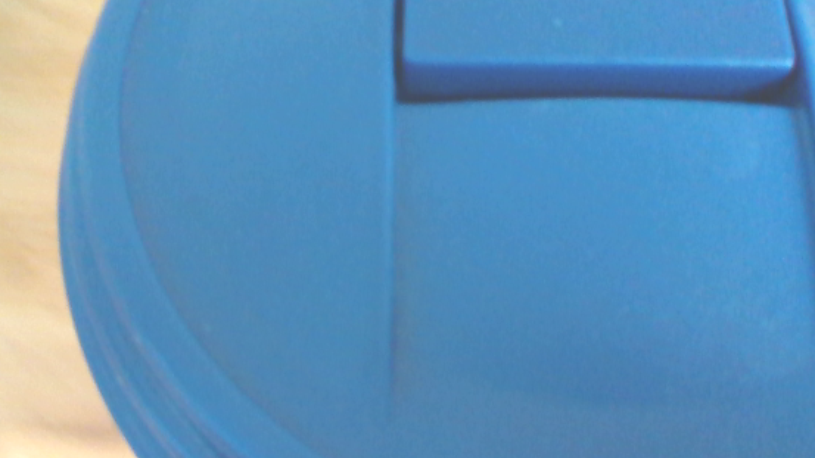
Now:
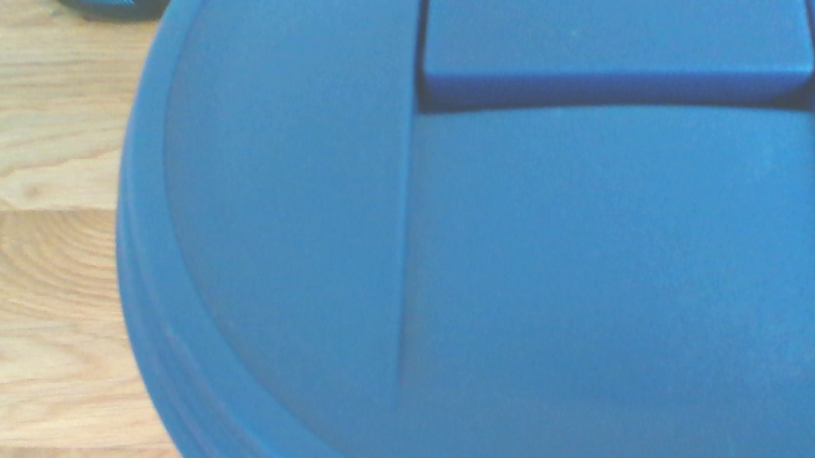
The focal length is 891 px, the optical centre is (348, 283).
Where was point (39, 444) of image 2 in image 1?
out of view
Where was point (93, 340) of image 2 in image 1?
out of view
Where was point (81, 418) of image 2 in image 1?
out of view
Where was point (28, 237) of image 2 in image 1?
out of view
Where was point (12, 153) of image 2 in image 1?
out of view
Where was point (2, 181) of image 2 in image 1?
out of view
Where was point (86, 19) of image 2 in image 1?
out of view
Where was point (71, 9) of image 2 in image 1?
out of view
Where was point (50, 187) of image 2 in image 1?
out of view
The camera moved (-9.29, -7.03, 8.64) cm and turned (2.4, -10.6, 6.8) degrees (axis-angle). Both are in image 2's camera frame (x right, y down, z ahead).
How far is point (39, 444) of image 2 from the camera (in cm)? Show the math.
Same point in image 1: out of view, so can't triangulate
Depth ~ 31.9 cm
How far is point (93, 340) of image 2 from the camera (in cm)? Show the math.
Same point in image 1: out of view, so can't triangulate
Depth ~ 33.5 cm
